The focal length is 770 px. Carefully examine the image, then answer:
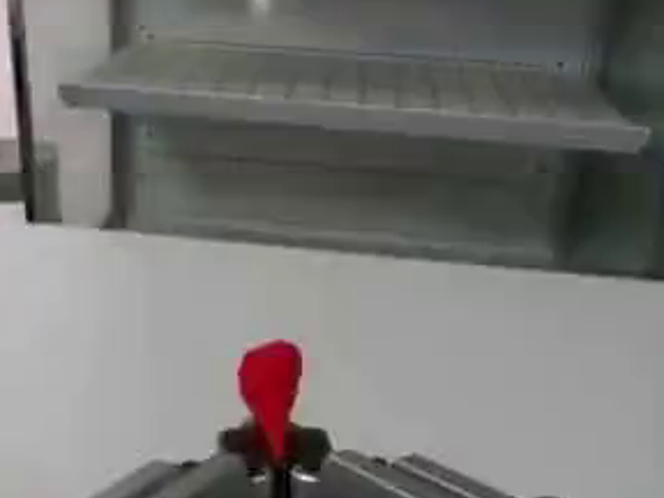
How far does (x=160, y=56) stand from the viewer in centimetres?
138.4

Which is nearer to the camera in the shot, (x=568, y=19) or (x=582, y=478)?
(x=582, y=478)

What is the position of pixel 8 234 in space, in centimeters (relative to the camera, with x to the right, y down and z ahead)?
(-22.4, -1.1, 50.7)

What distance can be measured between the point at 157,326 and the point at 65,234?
0.470 ft

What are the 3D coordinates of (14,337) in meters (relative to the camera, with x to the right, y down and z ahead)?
(-0.167, 0.047, 0.387)

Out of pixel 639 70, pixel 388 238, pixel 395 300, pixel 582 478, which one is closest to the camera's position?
pixel 582 478

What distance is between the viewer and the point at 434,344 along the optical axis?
42.1 cm

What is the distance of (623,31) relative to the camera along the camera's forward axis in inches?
56.44

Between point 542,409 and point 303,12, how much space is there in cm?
121.7

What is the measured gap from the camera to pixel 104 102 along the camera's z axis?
3.957 feet

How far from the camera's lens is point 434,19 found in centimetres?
145.5

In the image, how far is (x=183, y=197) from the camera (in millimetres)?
1601

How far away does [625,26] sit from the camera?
56.05 inches

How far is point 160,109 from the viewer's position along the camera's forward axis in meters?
1.203

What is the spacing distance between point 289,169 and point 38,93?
566 mm

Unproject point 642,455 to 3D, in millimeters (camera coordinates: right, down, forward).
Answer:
(137, 92, 349)

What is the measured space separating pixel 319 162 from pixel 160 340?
1.167m

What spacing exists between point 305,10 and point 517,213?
22.44 inches

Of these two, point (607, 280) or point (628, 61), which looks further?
point (628, 61)

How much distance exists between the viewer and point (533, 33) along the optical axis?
1.455m

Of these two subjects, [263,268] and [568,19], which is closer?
[263,268]

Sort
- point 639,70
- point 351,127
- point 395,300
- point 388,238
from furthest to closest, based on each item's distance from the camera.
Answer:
point 388,238 > point 639,70 > point 351,127 > point 395,300

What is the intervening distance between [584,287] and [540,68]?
1.059 meters
